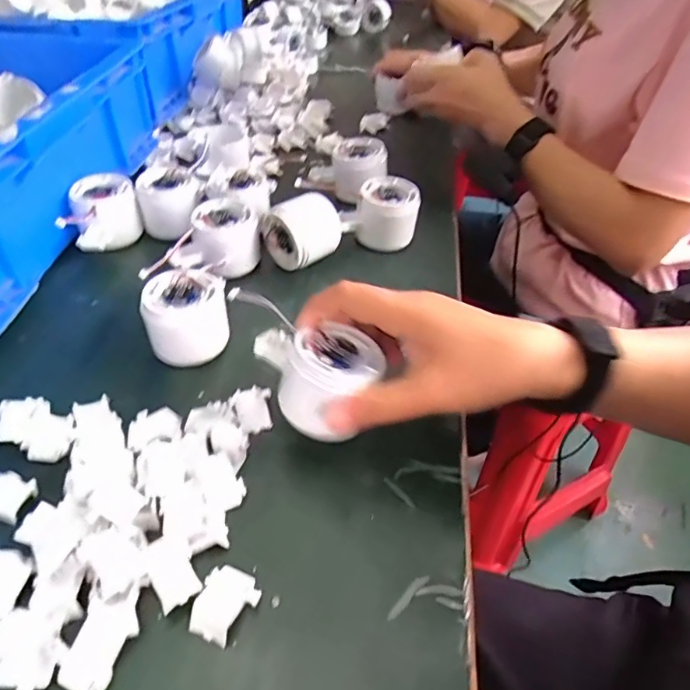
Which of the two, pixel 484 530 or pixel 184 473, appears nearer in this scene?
pixel 184 473

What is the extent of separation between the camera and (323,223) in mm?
478

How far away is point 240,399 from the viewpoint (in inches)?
14.58

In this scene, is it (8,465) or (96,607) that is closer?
(96,607)

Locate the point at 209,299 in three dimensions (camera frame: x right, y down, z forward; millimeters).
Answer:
(-100, -33, 381)

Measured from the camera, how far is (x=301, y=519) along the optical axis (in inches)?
13.89

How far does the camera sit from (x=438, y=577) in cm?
33.5

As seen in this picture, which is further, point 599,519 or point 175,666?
point 599,519

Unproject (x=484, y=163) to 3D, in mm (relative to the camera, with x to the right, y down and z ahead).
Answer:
(149, -194, 555)

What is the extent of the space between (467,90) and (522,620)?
530 millimetres

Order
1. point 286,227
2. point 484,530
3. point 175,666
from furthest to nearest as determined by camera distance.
1. point 484,530
2. point 286,227
3. point 175,666

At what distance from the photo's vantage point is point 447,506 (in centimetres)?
34.4

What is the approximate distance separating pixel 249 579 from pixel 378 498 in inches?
4.13

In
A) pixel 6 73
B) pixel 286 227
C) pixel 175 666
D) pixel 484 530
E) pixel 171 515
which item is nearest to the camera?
pixel 175 666

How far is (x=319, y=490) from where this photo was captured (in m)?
0.357

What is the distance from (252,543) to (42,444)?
152 millimetres

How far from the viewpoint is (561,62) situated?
2.037 ft

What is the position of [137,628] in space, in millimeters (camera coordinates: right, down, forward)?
(-104, 143, 261)

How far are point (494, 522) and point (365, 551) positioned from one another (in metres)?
0.723

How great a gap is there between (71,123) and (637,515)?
4.228 feet

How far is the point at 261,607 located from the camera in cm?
27.6

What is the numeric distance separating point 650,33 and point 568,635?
576 mm

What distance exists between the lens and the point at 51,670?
250 millimetres
